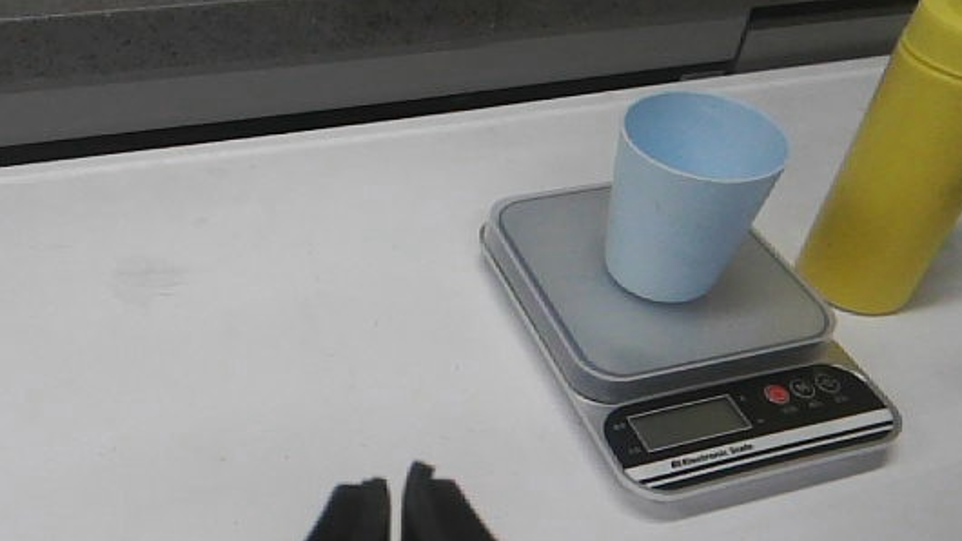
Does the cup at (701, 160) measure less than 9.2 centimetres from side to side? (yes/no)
Yes.
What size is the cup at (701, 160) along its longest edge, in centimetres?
Around 10.1 centimetres, longest side.
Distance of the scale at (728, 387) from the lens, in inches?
It's 17.0 inches away.
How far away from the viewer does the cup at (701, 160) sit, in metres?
About 0.443 metres.
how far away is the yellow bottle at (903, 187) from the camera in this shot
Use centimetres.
47.0 centimetres.
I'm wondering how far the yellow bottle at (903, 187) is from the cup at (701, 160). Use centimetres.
They're about 11.8 centimetres apart.
